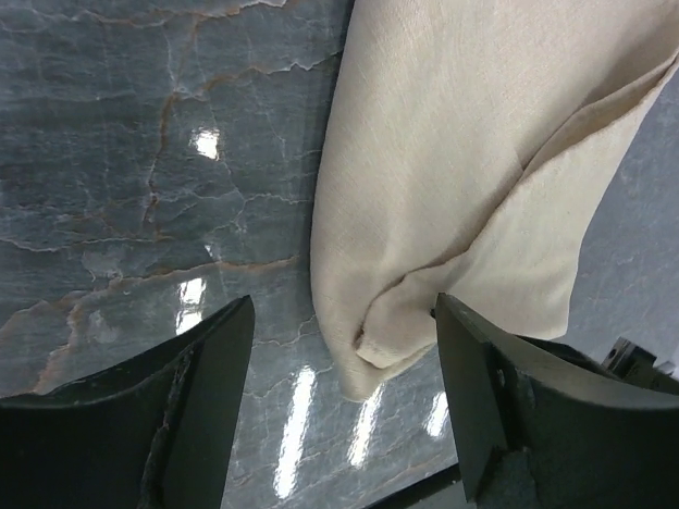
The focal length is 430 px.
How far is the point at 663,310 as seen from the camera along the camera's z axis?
1.784 ft

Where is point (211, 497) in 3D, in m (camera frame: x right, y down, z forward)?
(-0.032, 0.060, 0.105)

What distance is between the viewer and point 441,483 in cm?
34.9

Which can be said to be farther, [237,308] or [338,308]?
[338,308]

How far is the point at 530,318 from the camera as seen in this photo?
28.5cm

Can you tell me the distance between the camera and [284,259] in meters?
0.180

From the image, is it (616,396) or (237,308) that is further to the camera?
(237,308)

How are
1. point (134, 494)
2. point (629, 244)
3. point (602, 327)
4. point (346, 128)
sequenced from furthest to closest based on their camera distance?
point (602, 327), point (629, 244), point (346, 128), point (134, 494)

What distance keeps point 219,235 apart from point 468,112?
0.421 feet

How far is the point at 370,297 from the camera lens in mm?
202

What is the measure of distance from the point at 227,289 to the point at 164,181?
0.050 metres

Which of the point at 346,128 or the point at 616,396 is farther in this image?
the point at 346,128

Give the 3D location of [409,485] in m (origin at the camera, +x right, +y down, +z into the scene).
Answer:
(0.053, 0.173, 0.316)

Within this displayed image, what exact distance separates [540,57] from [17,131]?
227mm

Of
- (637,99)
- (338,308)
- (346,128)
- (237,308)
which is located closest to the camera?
(237,308)

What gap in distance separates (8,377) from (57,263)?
41 millimetres

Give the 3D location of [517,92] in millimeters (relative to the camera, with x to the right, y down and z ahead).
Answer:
(92, -83, 217)

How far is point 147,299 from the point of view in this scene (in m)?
0.153

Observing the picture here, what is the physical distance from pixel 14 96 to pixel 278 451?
0.188 m

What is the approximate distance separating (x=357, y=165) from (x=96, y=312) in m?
0.108

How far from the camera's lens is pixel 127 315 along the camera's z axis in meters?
0.151

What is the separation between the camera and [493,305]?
0.265 metres

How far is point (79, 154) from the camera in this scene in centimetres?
12.6
